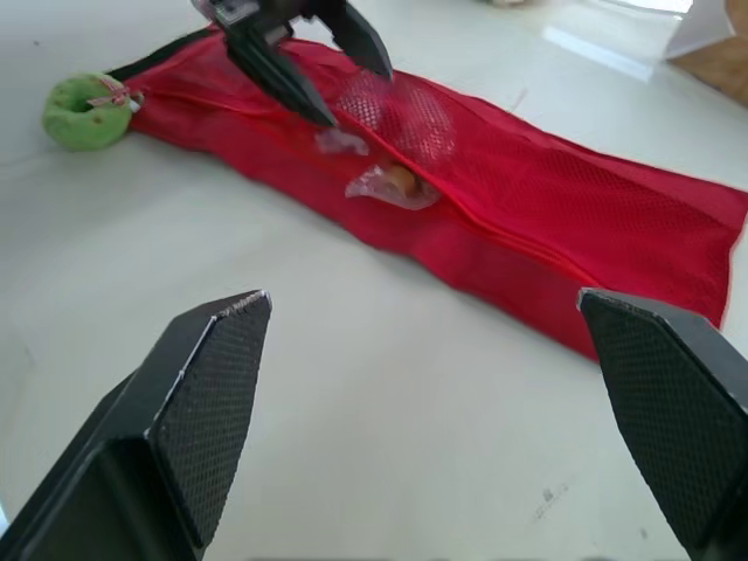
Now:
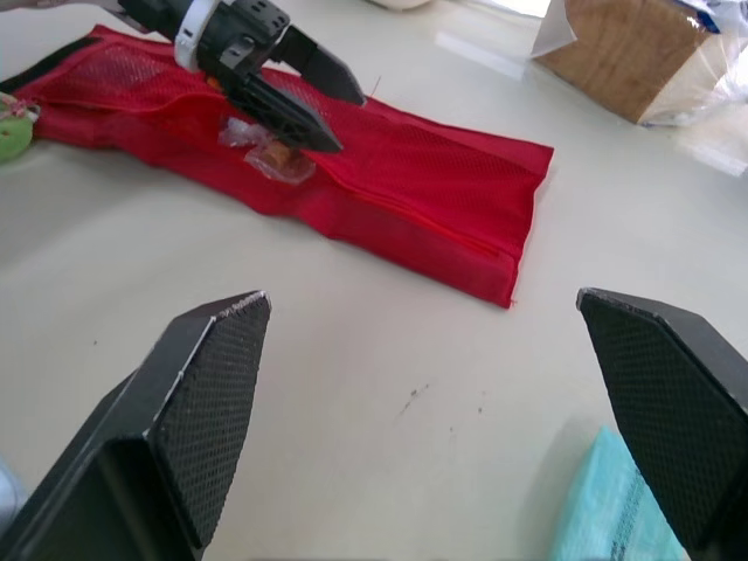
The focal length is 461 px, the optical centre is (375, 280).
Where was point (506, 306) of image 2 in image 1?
hidden
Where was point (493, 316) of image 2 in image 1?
hidden
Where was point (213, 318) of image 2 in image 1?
on the gripper
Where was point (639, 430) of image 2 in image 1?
on the gripper
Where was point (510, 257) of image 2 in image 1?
hidden
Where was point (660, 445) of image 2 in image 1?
on the gripper
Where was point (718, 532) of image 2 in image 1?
on the gripper
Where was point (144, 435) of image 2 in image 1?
on the gripper
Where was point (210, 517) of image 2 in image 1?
on the gripper
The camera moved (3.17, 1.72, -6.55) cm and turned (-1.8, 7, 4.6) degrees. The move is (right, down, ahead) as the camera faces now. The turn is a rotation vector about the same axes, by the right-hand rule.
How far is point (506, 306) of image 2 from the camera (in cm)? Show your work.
In image 1: hidden, so can't triangulate
Depth by eye ≈ 30.4 cm
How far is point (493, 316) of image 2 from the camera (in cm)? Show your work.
In image 1: hidden, so can't triangulate
Depth by eye ≈ 29.9 cm
